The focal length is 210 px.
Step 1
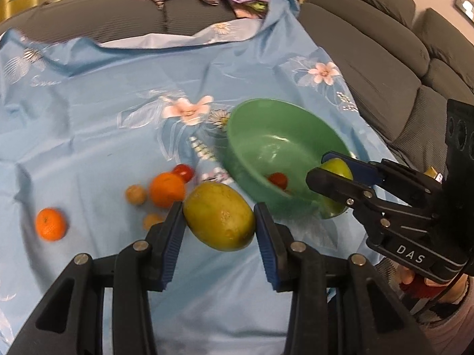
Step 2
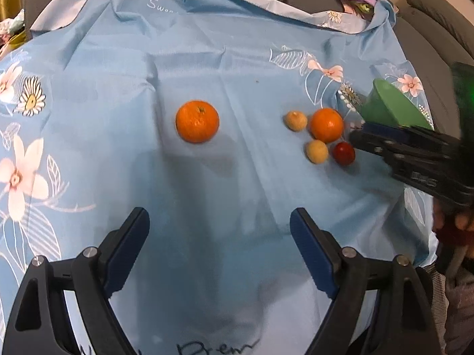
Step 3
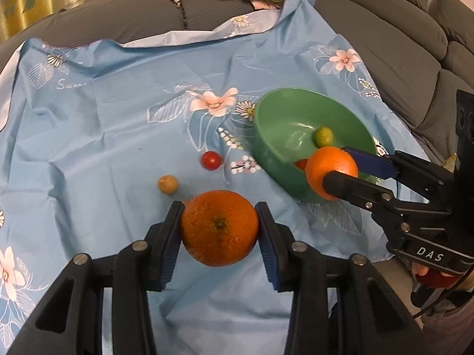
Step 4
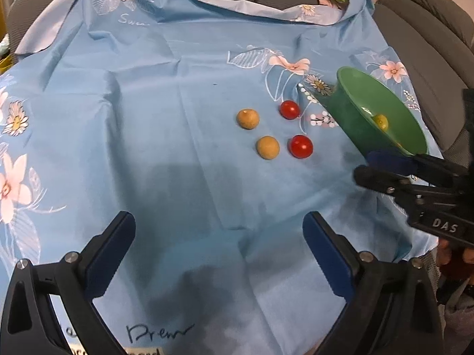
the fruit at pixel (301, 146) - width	3.1 cm.
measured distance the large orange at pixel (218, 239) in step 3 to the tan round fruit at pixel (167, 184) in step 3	18.6 cm.
